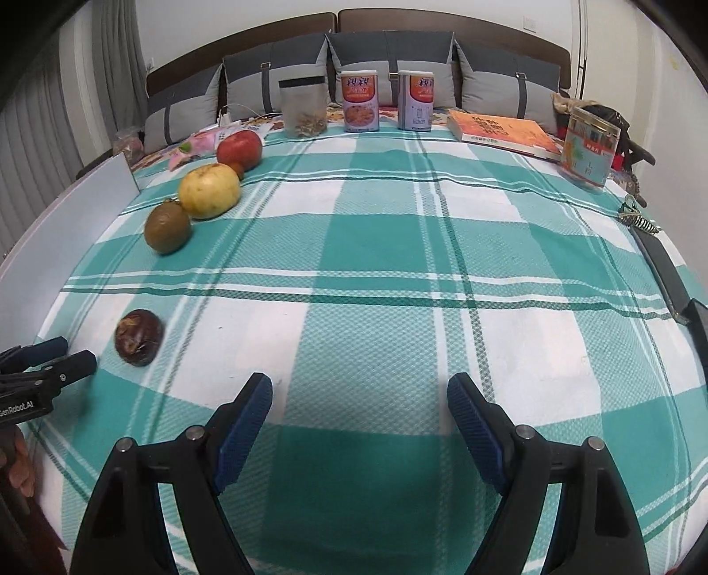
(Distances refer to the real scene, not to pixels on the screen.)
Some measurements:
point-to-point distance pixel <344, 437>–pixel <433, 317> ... 8.3 cm
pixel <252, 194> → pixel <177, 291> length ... 14.7 cm
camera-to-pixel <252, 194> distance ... 27.1 cm
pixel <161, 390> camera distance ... 12.6 cm
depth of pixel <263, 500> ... 9.2 cm
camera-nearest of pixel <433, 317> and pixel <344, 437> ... Pixel <344, 437>
